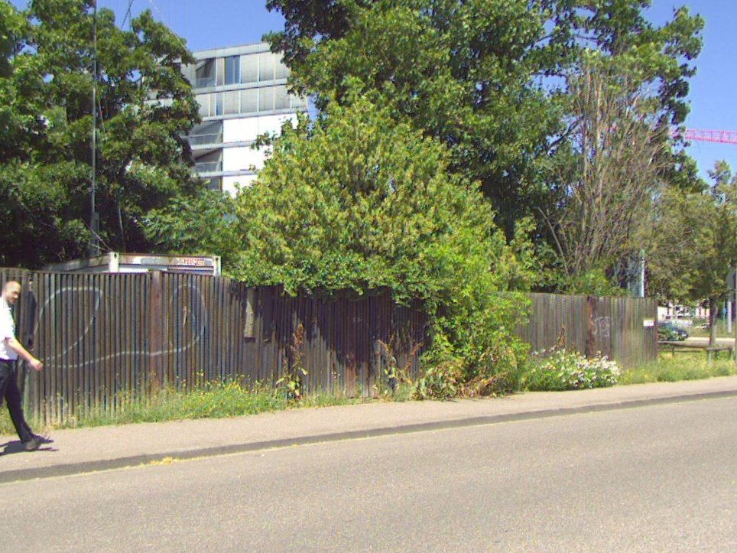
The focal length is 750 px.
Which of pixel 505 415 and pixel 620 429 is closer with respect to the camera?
pixel 620 429

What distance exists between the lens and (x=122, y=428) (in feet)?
29.7

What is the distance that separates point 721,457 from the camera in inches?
344

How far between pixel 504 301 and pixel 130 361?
787 cm

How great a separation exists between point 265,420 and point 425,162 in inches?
418

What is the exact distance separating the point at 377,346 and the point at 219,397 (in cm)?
412

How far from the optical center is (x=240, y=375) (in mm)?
11804

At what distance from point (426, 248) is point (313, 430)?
640cm

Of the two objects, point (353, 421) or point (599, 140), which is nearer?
point (353, 421)

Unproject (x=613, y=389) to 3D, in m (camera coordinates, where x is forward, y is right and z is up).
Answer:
(15.47, 4.67, -2.13)

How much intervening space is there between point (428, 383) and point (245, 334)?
13.2 feet

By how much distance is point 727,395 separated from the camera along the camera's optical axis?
16.4 metres

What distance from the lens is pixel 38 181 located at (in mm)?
25431

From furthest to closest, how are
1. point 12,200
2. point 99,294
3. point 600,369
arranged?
point 12,200, point 600,369, point 99,294

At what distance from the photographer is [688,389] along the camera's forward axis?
1695 cm

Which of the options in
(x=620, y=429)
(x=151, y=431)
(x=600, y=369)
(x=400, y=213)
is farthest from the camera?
(x=400, y=213)

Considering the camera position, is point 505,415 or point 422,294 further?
point 422,294

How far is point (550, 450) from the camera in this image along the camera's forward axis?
8.90m

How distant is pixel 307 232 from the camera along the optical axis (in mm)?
16998

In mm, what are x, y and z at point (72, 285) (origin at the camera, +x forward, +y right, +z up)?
(9740, -4010, -108)

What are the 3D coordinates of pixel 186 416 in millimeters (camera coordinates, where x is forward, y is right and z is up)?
(10047, -2495, -1844)

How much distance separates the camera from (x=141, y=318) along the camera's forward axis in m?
10.5

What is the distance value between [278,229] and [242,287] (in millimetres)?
6977
